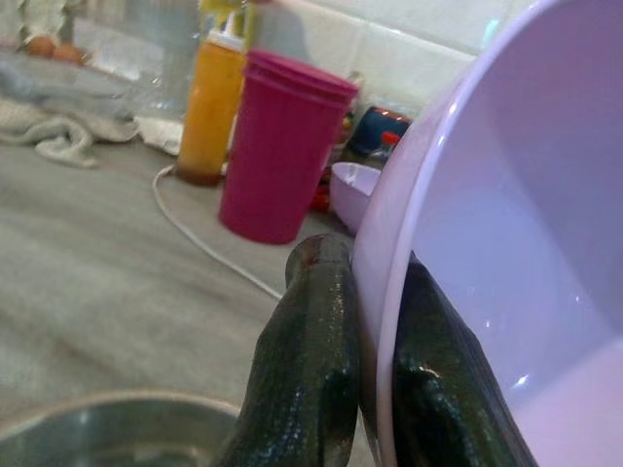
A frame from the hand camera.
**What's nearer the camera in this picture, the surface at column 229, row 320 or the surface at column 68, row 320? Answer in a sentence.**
The nearer one is the surface at column 68, row 320.

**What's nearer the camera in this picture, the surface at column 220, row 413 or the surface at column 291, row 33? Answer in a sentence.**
The nearer one is the surface at column 220, row 413.

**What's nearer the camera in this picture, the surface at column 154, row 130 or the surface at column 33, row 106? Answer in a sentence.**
The nearer one is the surface at column 33, row 106.

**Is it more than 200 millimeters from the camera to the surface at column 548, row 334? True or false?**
false

